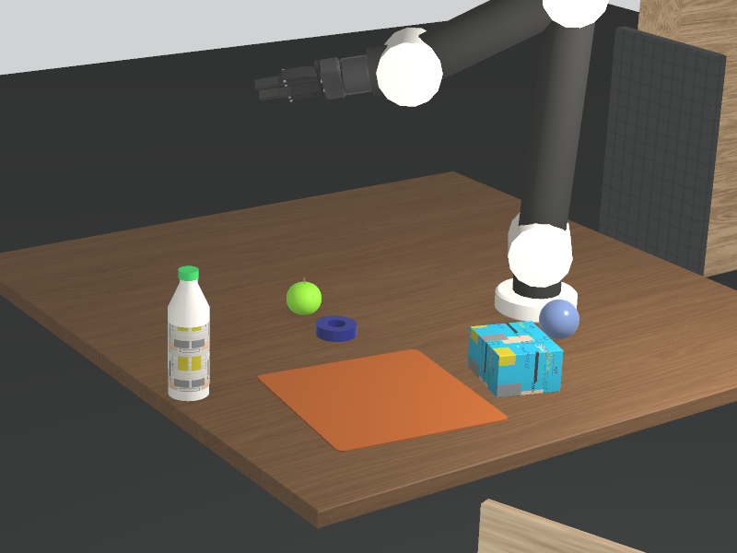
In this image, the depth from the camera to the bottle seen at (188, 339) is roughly 2.64 m.
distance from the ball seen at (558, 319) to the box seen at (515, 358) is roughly 0.23 m
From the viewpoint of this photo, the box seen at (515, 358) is 2.71 m away.
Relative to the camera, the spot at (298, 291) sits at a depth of 3.00 m.
